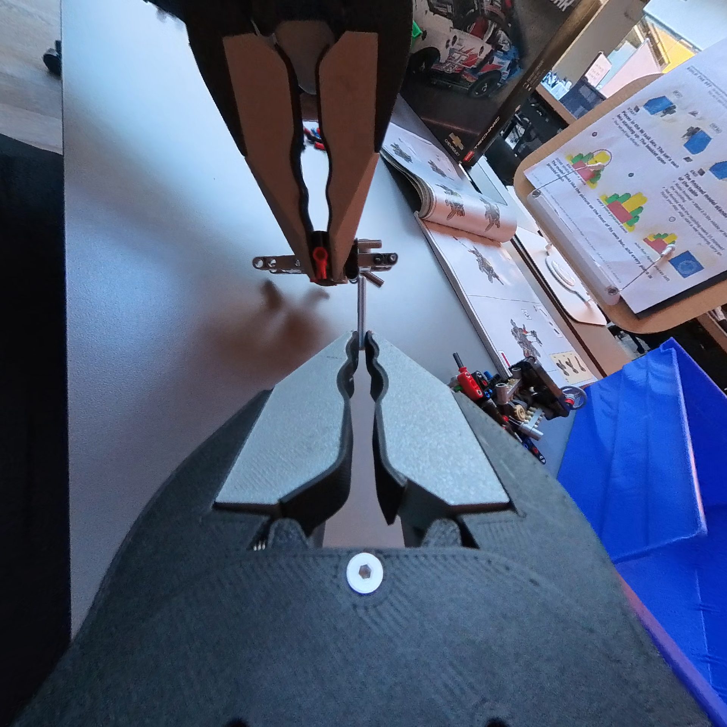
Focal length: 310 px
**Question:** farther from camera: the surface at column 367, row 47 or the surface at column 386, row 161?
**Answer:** surface at column 386, row 161

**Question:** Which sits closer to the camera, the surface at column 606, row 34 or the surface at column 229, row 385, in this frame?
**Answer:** surface at column 229, row 385

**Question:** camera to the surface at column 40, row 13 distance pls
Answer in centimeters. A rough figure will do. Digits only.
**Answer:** 111

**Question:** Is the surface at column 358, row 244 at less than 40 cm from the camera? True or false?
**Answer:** true

